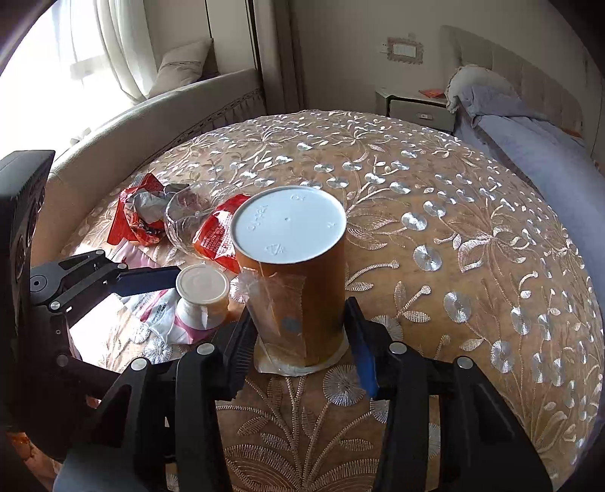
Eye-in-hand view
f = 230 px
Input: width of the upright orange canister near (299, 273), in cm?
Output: 3.5
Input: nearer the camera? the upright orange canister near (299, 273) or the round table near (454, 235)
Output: upright orange canister
